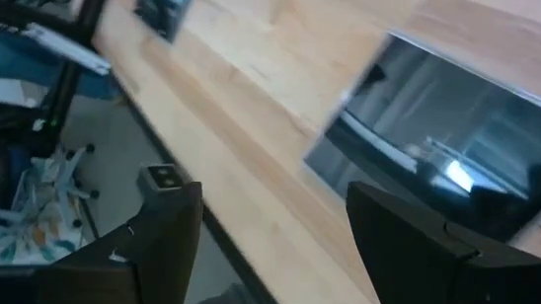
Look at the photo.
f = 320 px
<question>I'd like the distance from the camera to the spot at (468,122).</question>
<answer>20.8 cm</answer>
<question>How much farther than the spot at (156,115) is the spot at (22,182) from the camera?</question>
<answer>164.8 cm</answer>
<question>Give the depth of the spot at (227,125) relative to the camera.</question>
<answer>34.6 cm</answer>
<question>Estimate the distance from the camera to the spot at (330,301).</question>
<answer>25.7 cm</answer>
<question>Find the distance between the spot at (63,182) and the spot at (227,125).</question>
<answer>265.8 cm</answer>
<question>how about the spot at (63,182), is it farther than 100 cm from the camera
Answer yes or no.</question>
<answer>yes</answer>
